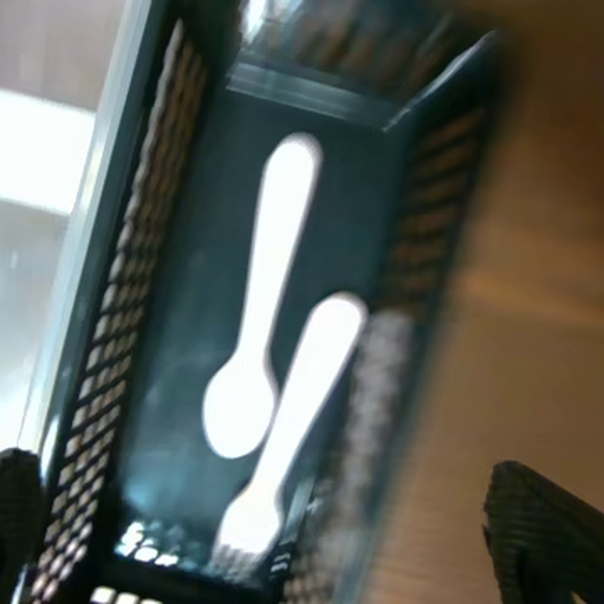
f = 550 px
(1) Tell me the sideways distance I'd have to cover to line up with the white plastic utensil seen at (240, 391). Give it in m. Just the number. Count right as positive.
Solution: -0.011
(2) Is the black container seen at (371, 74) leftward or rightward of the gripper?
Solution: right
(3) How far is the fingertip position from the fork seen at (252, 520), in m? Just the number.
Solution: 0.198
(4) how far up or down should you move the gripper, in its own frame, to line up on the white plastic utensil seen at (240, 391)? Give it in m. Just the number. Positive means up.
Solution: -0.084
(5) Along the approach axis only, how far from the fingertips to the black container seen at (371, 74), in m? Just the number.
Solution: 0.184
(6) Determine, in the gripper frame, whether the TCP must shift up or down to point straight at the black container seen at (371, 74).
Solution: up
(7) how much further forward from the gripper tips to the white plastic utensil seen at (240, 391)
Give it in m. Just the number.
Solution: 0.158
